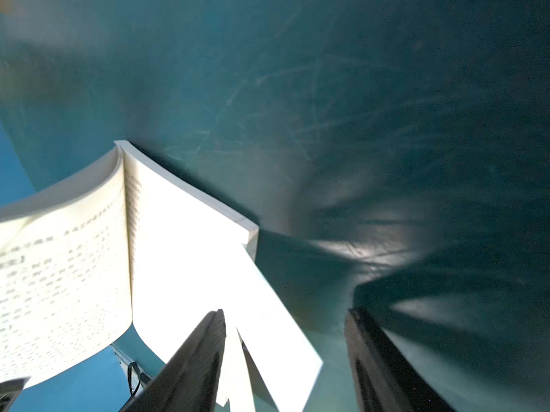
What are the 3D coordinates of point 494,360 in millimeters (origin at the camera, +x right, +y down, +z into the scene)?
(70, 46, 74)

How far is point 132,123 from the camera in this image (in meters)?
0.157

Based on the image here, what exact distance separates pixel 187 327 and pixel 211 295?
5.6cm

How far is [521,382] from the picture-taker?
71mm

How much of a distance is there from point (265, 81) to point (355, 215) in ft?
0.191

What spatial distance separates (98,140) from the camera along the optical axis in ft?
0.660

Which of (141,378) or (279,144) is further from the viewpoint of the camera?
(141,378)

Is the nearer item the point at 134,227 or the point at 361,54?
the point at 361,54

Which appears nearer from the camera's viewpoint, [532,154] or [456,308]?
[532,154]

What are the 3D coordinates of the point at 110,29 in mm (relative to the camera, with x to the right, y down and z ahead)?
(-98, -98, 136)

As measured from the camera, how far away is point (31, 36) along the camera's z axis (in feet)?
0.704

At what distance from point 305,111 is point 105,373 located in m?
0.813

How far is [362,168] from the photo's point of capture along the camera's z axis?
77mm

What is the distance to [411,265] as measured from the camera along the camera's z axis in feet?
0.258

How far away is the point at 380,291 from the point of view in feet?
0.293

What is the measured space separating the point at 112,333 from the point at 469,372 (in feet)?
0.830

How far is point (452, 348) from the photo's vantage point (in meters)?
0.080

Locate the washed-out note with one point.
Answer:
(282, 335)
